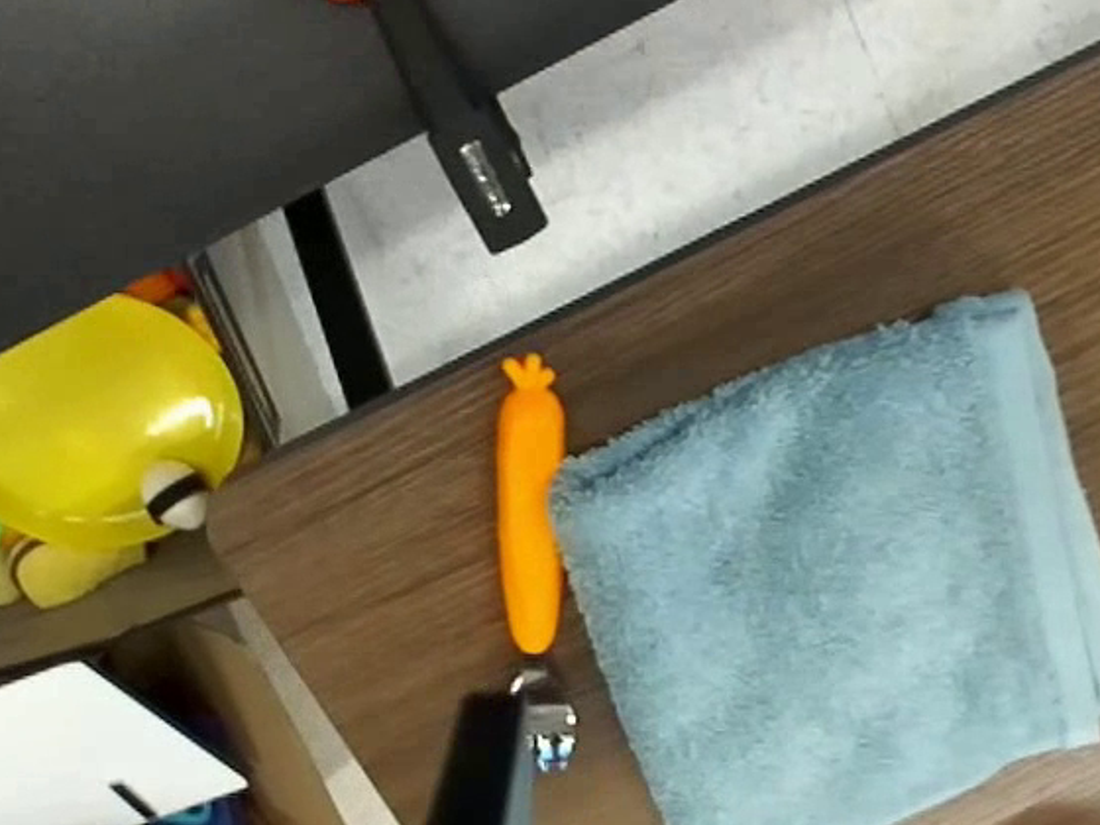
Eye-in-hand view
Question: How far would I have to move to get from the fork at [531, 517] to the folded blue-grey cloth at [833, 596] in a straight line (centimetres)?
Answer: 9.8 centimetres

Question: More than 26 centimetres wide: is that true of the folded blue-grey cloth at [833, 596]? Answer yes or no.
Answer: no

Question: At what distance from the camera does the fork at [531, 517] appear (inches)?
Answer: 17.2 inches

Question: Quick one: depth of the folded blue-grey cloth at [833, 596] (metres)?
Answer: 0.454 metres

